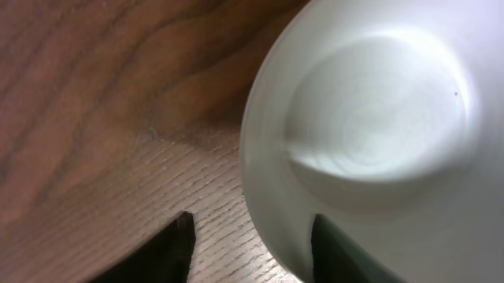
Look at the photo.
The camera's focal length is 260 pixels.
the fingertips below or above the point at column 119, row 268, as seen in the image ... above
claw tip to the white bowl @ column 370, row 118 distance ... 7 cm
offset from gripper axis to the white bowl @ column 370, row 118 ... 5 cm right, 3 cm up
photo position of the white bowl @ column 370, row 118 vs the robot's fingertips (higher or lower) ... higher
